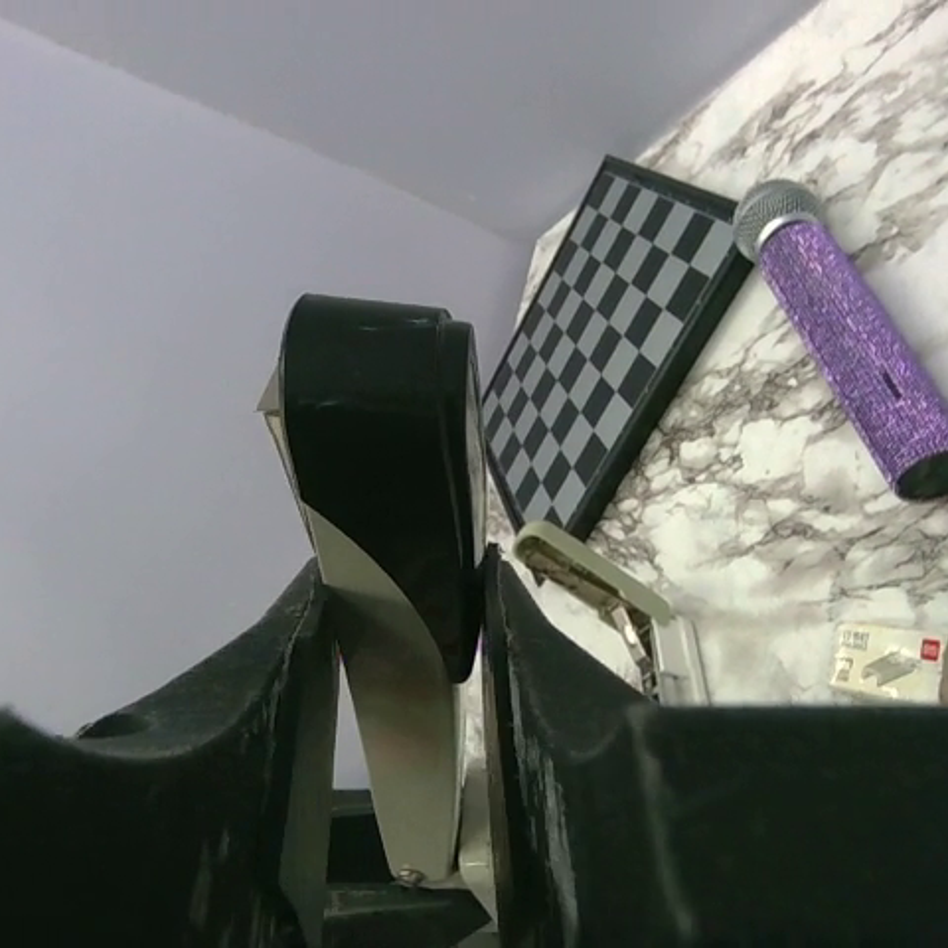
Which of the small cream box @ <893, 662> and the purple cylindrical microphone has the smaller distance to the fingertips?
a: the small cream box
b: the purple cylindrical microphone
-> a
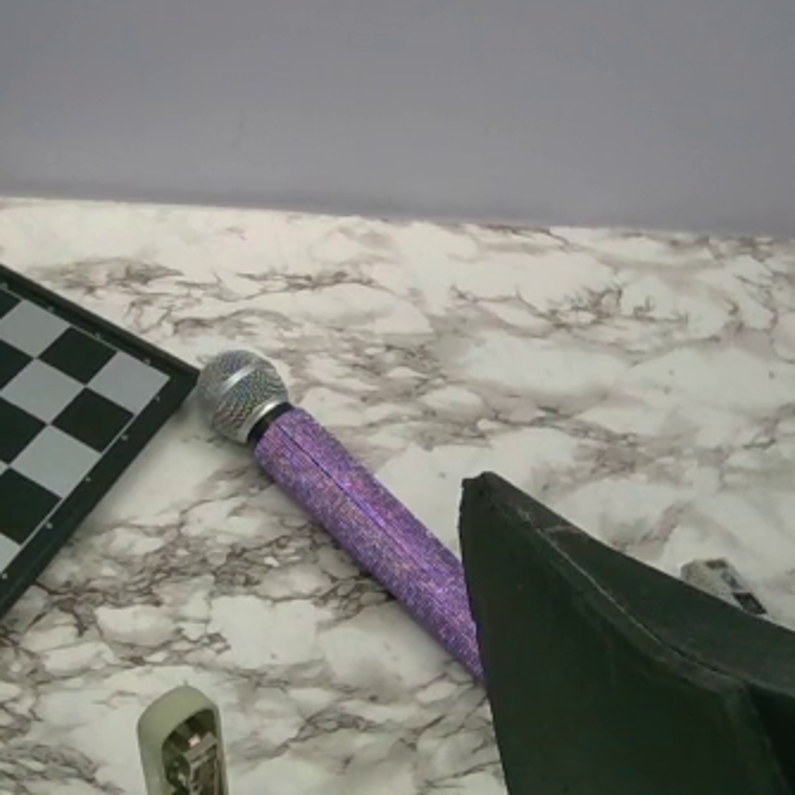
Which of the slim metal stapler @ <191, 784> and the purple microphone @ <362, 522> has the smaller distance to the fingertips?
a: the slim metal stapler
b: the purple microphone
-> a
